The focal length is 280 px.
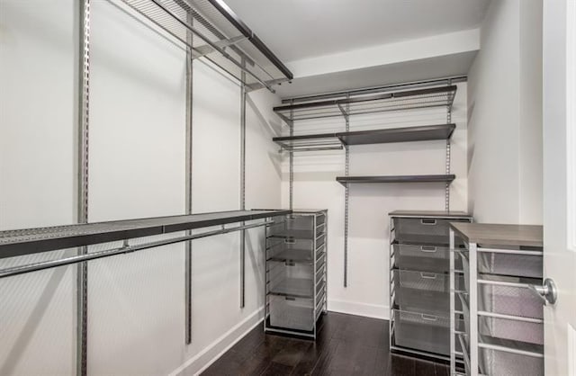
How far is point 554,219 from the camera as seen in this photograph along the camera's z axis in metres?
0.72

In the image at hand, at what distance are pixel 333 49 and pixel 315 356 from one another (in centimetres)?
247

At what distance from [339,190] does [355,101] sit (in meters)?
0.92

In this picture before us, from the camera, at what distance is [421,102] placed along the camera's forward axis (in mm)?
2604

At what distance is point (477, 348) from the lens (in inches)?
42.6

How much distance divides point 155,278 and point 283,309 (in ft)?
4.49

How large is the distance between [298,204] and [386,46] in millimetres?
1725

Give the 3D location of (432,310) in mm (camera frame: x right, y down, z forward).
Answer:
(1106, 941, 2119)

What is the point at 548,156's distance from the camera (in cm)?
75

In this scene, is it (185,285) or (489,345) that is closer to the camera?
(489,345)

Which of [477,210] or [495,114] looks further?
[477,210]

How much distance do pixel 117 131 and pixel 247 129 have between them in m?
1.24

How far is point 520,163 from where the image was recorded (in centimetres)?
128

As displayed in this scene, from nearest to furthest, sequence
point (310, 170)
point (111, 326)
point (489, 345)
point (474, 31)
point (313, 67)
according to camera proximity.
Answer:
point (489, 345)
point (111, 326)
point (474, 31)
point (313, 67)
point (310, 170)

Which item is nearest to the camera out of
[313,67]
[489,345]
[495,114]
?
[489,345]

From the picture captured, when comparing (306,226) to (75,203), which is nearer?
(75,203)

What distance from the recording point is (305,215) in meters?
2.52

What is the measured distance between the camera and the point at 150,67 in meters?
1.52

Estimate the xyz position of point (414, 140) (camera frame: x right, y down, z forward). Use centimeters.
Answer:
(120, -45, 263)

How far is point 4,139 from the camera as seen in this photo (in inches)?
37.2

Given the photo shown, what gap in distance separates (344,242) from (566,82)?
2371 millimetres

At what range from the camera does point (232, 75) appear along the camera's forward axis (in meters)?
2.07

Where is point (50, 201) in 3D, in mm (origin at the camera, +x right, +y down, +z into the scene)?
(-923, 54, 1077)
